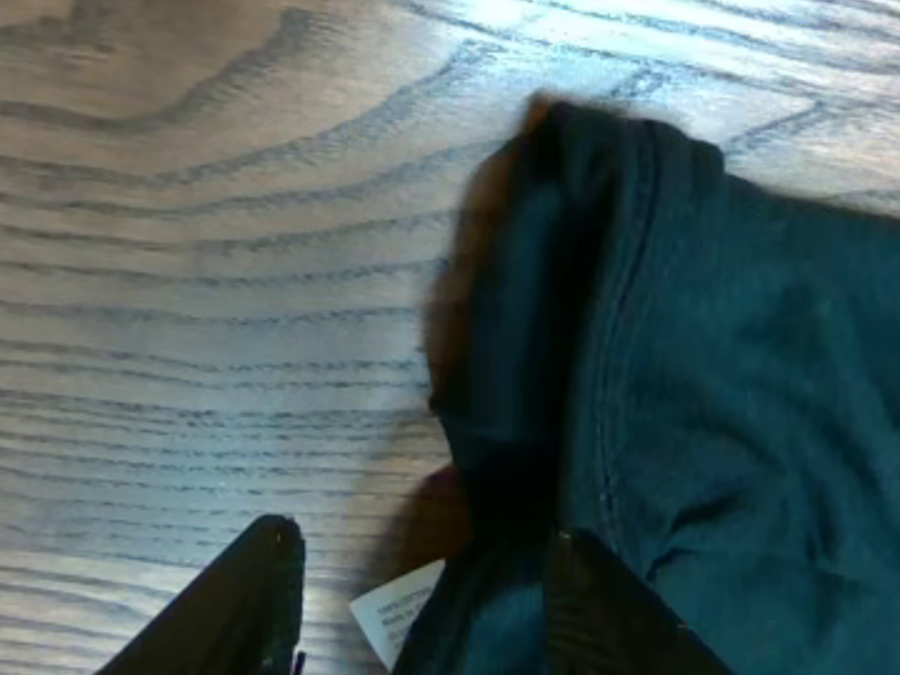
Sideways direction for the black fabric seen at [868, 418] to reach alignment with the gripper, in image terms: left.
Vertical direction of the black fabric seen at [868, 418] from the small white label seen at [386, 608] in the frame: up
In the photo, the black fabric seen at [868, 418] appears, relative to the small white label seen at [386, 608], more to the right.
